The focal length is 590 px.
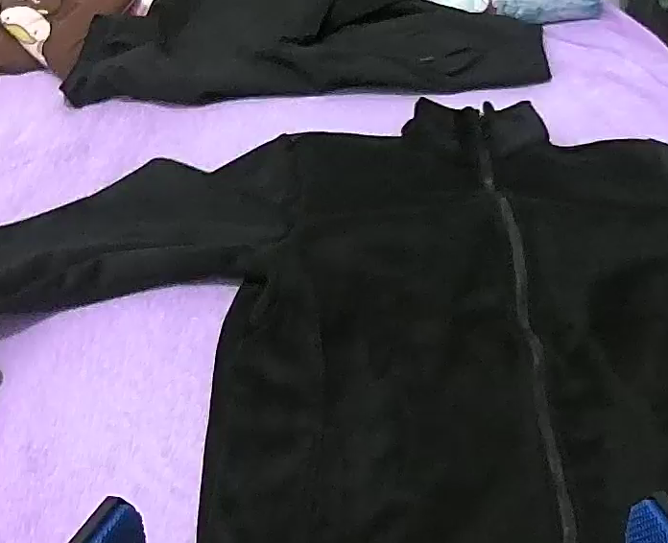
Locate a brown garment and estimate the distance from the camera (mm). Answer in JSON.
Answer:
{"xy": [14, 17], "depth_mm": 953}

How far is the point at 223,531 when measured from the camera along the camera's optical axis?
40.2 cm

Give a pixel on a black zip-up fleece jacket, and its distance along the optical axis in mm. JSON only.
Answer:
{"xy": [485, 372], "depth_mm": 480}

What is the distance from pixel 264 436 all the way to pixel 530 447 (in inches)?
8.21

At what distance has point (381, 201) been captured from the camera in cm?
63.8

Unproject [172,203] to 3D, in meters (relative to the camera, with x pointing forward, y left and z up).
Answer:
(0.651, 0.182, 0.079)

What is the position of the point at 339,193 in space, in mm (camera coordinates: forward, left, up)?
(650, -5, 86)

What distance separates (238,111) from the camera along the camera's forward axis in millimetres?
822

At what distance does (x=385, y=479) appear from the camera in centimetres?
42.0

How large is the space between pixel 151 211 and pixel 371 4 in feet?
1.88

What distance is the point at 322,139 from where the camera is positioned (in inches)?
28.40

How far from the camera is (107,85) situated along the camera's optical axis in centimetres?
85.8

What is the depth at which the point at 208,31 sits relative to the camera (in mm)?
933

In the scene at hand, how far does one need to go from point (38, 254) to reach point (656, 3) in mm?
1230

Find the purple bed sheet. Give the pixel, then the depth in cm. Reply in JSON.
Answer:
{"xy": [83, 451], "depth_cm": 45.4}

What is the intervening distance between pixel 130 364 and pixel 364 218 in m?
0.27

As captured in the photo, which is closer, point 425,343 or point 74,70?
point 425,343

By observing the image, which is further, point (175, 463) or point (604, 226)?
point (604, 226)

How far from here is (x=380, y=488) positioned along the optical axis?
41.5 centimetres

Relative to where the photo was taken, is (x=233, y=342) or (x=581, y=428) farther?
(x=233, y=342)
